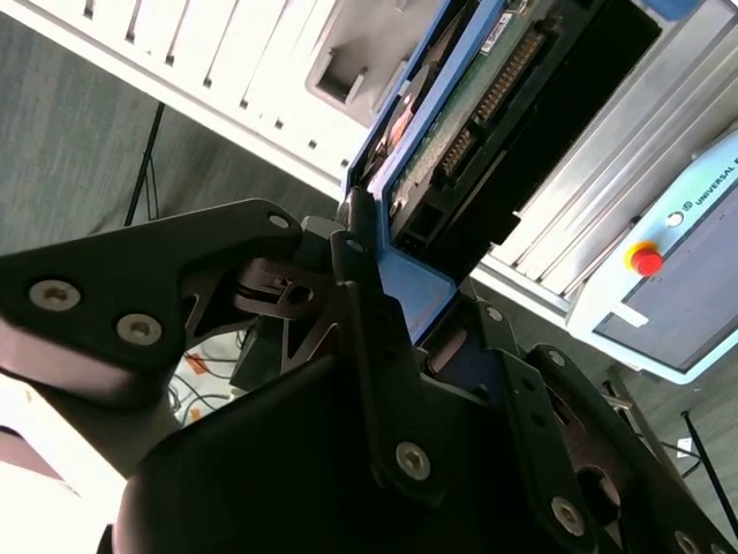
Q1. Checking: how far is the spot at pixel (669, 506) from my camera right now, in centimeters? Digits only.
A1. 8.9

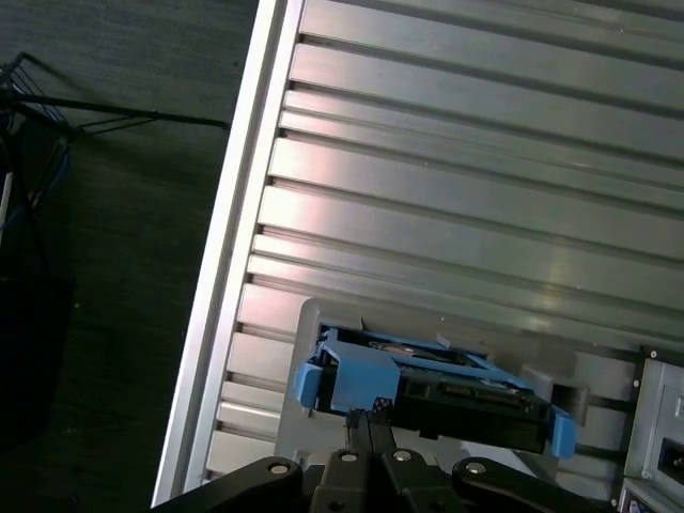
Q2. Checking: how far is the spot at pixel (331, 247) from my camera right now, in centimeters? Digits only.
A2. 33.7

